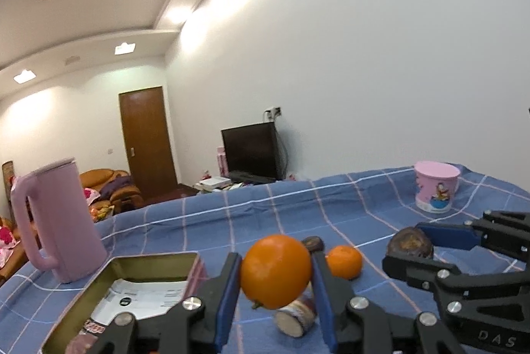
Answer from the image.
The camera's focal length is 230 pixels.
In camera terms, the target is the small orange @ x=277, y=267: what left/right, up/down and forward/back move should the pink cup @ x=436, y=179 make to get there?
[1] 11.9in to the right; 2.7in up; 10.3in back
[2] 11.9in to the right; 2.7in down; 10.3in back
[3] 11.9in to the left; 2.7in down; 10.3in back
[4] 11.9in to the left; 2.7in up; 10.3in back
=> [3]
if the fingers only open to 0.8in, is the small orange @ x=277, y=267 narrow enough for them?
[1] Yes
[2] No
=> [2]
